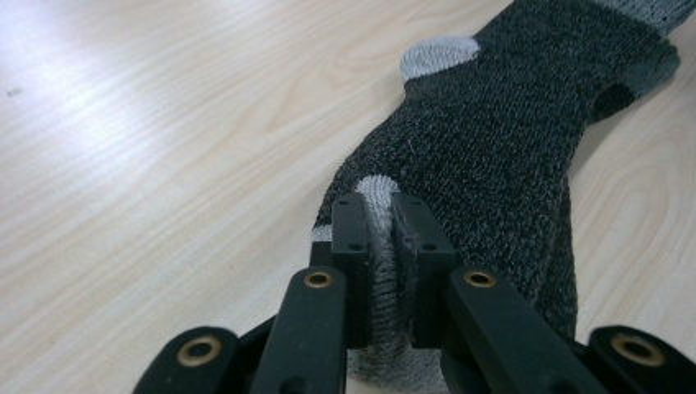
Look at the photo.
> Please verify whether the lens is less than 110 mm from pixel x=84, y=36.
No
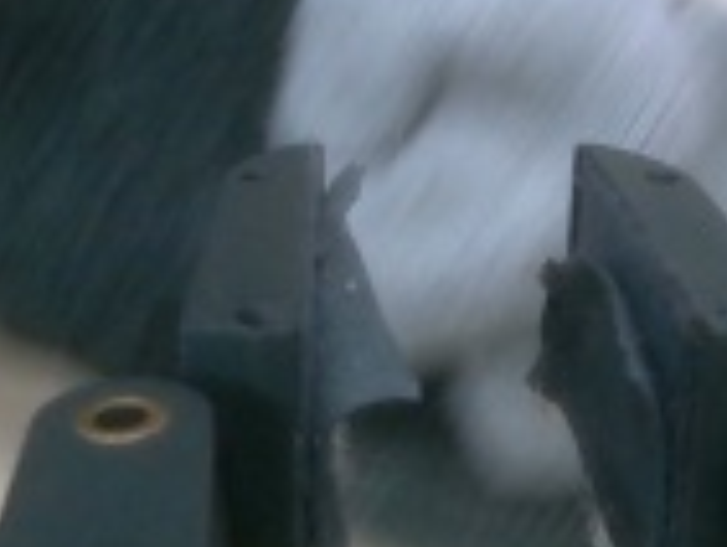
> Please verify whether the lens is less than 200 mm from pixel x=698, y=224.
Yes
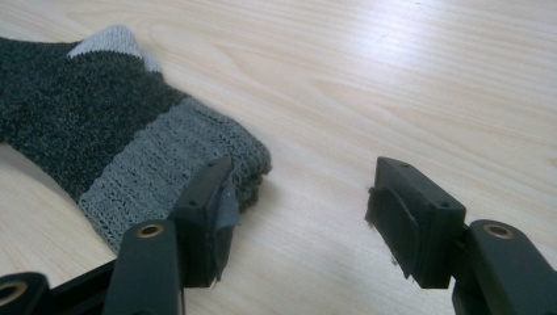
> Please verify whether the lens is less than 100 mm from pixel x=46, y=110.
No
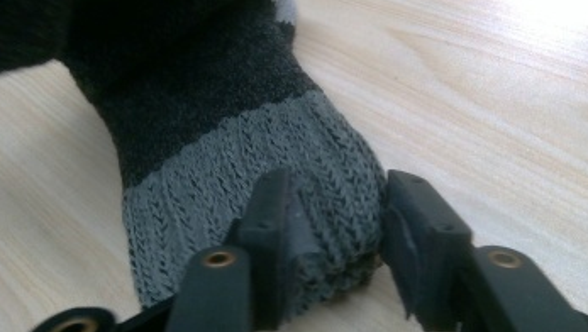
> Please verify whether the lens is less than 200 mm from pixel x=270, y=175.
Yes
